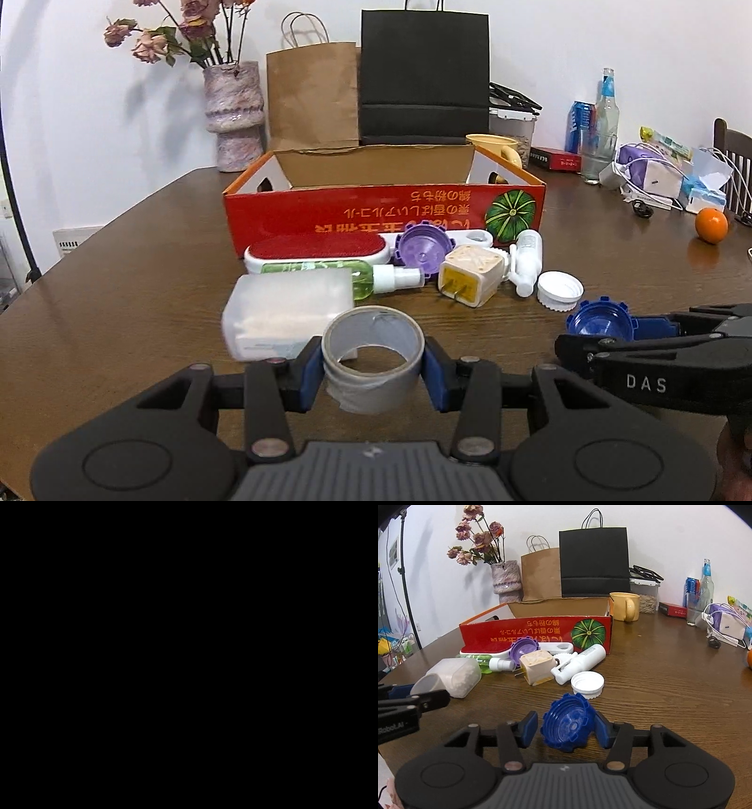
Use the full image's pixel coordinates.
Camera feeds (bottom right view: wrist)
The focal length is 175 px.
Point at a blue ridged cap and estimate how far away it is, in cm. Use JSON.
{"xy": [568, 725], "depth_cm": 13.6}
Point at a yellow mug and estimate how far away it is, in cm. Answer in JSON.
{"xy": [626, 606], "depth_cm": 43.7}
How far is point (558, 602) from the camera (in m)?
0.49
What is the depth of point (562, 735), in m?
0.13
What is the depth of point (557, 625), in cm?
29.1
